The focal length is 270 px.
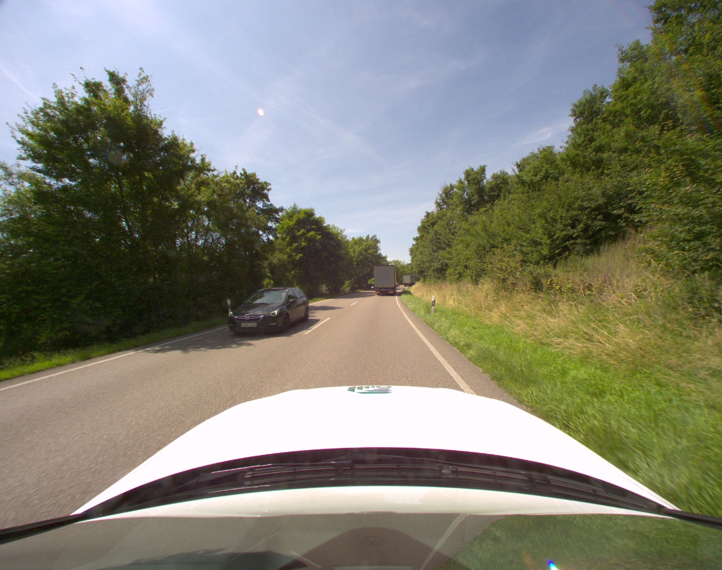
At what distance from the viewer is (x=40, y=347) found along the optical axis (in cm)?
710

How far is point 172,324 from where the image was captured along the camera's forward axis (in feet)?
32.0

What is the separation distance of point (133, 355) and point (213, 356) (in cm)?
203

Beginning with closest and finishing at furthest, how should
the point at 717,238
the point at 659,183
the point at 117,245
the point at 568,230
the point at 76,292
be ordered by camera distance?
the point at 717,238
the point at 659,183
the point at 76,292
the point at 117,245
the point at 568,230

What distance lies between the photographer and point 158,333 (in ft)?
28.0

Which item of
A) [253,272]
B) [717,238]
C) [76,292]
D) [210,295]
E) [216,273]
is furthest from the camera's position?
[253,272]

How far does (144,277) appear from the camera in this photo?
10.4m

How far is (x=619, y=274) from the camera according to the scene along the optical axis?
8.02 metres

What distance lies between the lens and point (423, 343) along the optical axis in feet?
23.0

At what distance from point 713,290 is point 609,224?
7.37m

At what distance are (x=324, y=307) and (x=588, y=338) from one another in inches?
621

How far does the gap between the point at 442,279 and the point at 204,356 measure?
28885 millimetres

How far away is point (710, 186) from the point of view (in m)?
5.03

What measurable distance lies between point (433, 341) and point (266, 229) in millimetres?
15492

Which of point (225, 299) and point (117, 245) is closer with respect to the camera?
point (117, 245)

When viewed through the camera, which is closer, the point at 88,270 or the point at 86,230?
the point at 86,230

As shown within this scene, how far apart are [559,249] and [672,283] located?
6.57 metres

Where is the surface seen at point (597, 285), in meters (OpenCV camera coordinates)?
(7.04, 0.06, 8.22)

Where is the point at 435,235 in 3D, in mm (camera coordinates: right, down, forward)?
(8594, -5886, 33266)

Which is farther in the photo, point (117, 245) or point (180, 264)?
point (180, 264)

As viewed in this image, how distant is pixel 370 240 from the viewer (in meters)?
76.2

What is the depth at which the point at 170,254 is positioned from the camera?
11456mm

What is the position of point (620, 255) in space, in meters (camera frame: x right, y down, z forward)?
(8.71, -0.95, 9.25)
